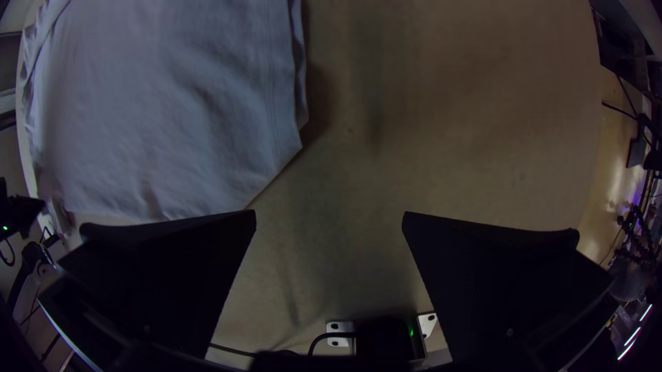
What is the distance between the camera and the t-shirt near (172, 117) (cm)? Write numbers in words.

fourteen centimetres

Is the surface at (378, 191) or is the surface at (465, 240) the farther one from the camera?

the surface at (378, 191)

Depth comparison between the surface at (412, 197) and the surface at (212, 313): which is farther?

the surface at (412, 197)

